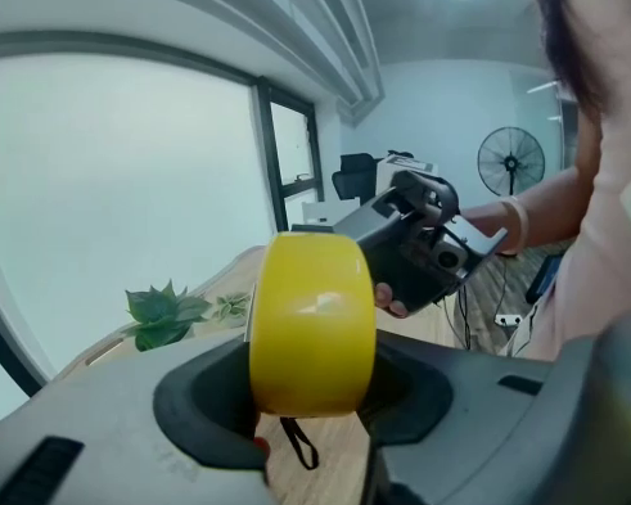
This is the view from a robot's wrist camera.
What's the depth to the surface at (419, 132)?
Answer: 2.19 meters.
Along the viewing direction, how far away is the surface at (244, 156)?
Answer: 1.14 meters.
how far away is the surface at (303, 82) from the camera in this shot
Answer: 1.22 meters.
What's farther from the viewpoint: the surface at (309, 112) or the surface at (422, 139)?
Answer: The surface at (422, 139).
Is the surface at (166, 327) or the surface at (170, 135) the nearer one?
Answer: The surface at (166, 327).
